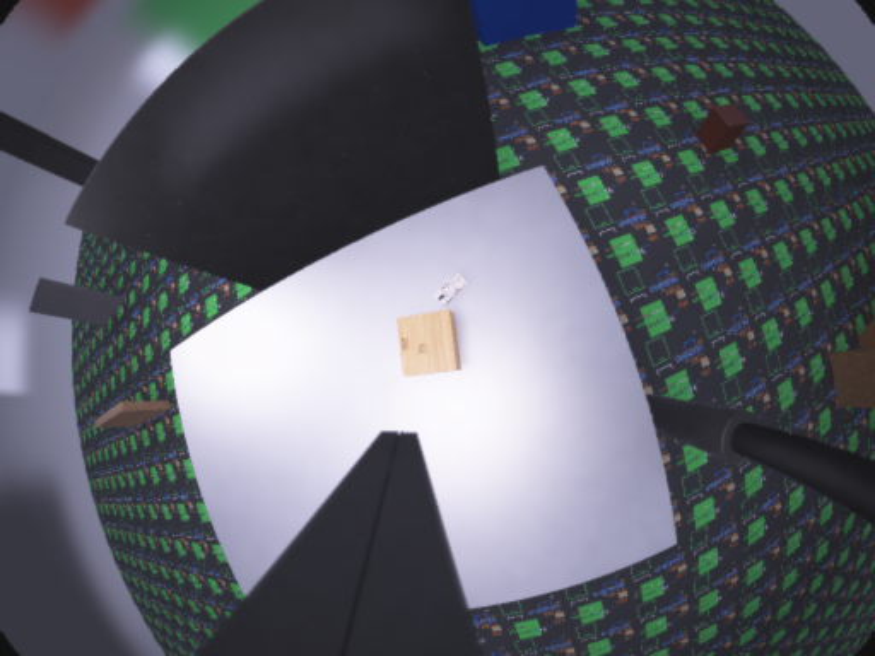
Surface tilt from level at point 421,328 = 0 deg
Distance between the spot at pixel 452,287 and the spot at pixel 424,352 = 0.109 m
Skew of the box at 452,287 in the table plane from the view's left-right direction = 45 deg
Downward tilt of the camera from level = 75 deg
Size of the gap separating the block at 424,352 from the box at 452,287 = 0.013 m
